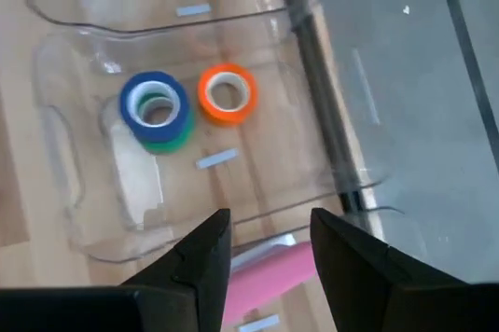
State which side of the image the blue roll seen at (154, 82) should be moved toward to align with the gripper.
right

Based on the image, should the gripper go right or left to line up with the orange tape roll seen at (227, 74)?
left

Does a 10 centimetres forward stroke of the gripper leave the fingertips short of the orange tape roll seen at (227, 74)? Yes or no?
yes

